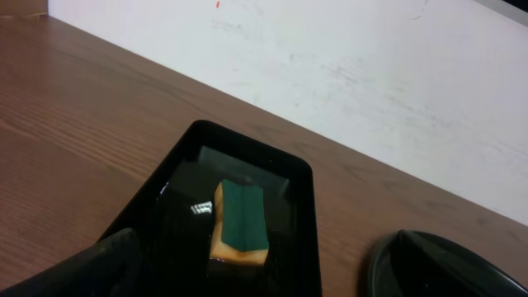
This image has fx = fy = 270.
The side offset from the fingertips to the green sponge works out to 0.8 inches left.
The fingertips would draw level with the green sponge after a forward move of 5.3 inches.
